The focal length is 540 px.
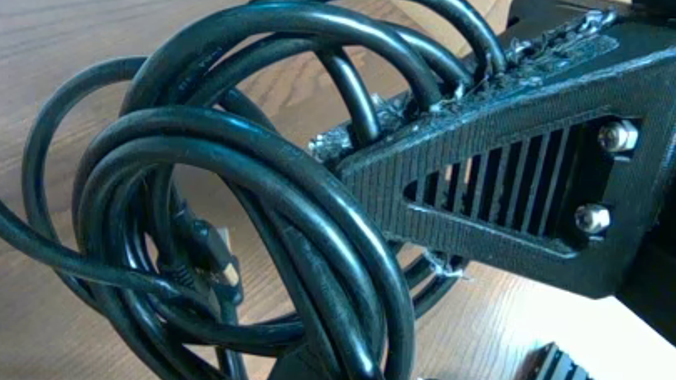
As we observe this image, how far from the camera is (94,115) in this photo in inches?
20.45

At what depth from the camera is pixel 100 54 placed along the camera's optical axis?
0.57 meters

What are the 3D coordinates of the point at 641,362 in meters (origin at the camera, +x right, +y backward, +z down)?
(0.359, -0.630, 0.204)

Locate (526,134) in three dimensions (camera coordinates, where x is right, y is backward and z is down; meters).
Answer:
(0.039, -0.115, -0.012)

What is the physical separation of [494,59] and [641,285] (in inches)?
2.62

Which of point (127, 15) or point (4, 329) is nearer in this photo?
point (4, 329)

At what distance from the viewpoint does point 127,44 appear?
23.34 inches

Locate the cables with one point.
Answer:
[129, 169]

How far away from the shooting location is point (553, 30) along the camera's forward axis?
14.0 centimetres

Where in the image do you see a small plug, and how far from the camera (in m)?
(204, 252), 0.134 m

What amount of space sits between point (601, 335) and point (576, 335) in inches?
1.62

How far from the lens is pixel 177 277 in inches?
5.20

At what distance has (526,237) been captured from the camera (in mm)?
129

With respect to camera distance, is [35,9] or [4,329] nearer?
[4,329]

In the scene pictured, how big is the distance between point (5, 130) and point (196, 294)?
432 mm

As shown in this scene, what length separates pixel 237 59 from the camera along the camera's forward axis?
4.39 inches

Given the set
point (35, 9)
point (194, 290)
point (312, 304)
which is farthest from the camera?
point (35, 9)

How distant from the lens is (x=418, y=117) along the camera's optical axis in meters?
0.12
